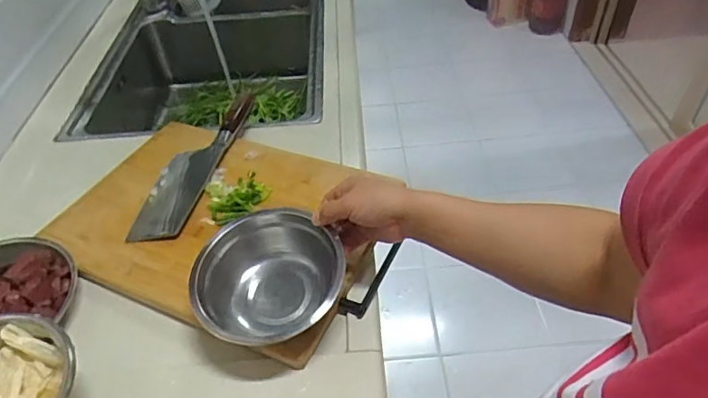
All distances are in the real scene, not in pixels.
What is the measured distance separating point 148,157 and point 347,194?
0.384 meters

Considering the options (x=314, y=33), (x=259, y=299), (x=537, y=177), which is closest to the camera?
(x=259, y=299)

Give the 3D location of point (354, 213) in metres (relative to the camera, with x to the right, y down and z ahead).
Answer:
(0.000, 0.014, 0.493)

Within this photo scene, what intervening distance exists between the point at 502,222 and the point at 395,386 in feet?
3.302

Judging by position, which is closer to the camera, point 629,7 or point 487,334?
point 487,334

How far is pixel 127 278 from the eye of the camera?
0.586m

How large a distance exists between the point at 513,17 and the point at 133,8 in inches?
66.38

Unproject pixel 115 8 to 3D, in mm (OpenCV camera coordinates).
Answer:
(-524, -418, 1132)

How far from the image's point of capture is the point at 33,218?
2.496ft

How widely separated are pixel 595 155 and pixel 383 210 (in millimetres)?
1699

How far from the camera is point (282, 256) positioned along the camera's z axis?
0.559 meters

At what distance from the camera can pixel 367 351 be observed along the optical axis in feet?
1.704

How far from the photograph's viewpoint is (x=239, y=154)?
2.381ft

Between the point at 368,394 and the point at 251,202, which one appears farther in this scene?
the point at 251,202

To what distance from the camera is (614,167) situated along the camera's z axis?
6.156 feet

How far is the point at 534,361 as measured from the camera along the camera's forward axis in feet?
4.361

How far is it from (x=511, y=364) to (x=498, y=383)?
5.8 centimetres

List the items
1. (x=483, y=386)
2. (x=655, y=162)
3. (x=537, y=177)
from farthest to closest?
(x=537, y=177) → (x=483, y=386) → (x=655, y=162)

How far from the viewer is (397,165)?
6.498 ft

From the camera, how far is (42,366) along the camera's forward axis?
0.475m

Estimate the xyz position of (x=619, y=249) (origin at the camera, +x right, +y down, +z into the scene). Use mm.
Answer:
(203, 38, 392)

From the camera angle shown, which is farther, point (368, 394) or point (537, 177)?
point (537, 177)

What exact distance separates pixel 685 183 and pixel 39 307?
610 millimetres
